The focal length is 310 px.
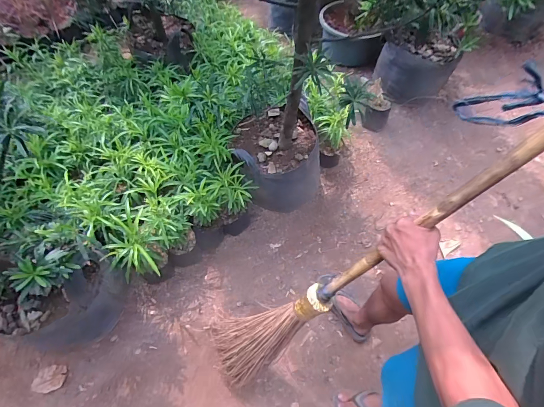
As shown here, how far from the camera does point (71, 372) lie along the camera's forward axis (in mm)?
1032

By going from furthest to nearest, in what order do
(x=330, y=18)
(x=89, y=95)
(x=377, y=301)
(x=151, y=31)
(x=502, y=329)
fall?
(x=330, y=18) > (x=151, y=31) > (x=89, y=95) > (x=377, y=301) > (x=502, y=329)

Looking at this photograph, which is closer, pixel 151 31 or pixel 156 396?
pixel 156 396

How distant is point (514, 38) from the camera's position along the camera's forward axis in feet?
6.284

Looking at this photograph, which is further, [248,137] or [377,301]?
[248,137]

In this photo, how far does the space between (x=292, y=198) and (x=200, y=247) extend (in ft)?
1.369

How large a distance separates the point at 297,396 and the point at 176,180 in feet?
2.759

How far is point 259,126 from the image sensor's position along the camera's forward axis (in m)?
1.288

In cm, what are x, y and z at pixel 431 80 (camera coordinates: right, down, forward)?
(79.8, -61.9, 156.2)

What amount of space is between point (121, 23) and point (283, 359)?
5.983 feet

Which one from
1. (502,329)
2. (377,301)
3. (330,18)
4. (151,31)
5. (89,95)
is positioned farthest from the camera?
(330,18)

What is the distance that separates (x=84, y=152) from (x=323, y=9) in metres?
1.555

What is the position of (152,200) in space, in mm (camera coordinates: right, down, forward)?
(-424, -10, 1106)

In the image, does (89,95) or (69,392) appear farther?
(89,95)

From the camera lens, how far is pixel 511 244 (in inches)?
19.07

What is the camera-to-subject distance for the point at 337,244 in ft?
4.284

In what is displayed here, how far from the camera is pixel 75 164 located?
3.800 ft

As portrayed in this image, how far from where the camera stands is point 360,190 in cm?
145.0

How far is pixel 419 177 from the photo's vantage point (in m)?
1.498

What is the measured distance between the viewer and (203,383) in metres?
1.030

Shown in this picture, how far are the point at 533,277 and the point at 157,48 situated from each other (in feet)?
5.547

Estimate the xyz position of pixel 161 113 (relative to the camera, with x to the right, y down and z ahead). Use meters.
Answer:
(-0.427, -0.348, 1.201)

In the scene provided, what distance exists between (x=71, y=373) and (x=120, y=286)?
32.3 centimetres
